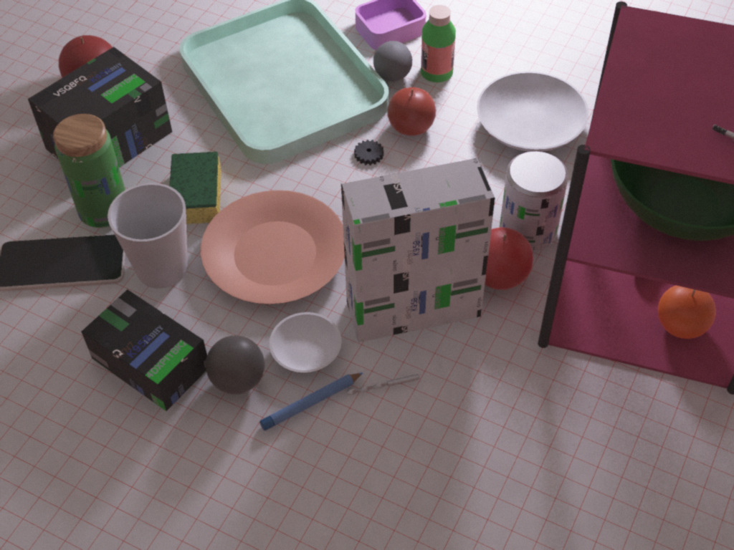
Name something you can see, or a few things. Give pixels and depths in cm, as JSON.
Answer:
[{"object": "plate", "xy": [273, 246], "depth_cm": 135.0}, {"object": "ball", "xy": [393, 61], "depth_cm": 149.5}]

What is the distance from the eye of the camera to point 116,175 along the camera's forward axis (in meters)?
1.329

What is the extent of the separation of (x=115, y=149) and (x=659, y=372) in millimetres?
751

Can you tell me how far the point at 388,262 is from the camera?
45.47 inches

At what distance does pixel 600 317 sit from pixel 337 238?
1.104ft

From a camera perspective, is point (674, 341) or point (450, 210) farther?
point (674, 341)

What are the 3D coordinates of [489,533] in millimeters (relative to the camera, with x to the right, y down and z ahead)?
(128, 271, 1116)

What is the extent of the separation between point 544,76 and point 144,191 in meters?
0.587

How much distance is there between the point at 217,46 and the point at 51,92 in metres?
0.288

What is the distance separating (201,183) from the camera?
137.3cm

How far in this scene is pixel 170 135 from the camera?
4.851 ft

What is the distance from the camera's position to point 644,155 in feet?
3.258

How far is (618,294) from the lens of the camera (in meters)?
1.296

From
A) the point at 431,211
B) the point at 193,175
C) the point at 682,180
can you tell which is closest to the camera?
the point at 431,211

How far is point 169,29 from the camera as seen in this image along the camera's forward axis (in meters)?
1.616

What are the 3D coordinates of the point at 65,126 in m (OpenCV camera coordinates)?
(-0.363, -0.179, 1.284)

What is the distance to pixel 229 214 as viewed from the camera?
1.367 m

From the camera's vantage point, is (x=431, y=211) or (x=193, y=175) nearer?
(x=431, y=211)
